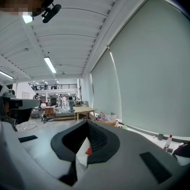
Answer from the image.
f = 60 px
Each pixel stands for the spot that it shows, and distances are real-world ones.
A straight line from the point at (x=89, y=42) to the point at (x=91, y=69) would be 1.28 meters long.
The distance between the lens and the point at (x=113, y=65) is 1.36 meters.
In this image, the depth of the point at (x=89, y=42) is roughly 1.40 meters.
